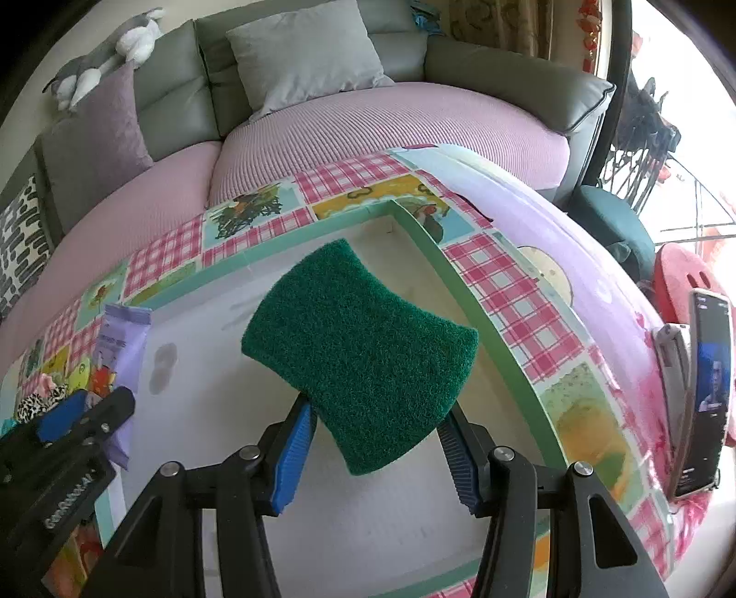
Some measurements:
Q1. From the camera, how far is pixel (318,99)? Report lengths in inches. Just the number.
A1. 21.0

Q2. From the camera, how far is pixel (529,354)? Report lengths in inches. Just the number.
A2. 6.1

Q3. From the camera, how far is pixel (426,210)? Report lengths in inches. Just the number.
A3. 9.3

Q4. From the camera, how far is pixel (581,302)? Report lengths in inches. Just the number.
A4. 6.6

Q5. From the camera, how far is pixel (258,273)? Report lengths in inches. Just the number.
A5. 8.1

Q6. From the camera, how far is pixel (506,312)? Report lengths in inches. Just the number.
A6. 6.8

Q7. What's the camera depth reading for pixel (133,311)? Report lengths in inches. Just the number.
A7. 5.0

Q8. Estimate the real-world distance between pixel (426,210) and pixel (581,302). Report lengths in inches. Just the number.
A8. 6.0

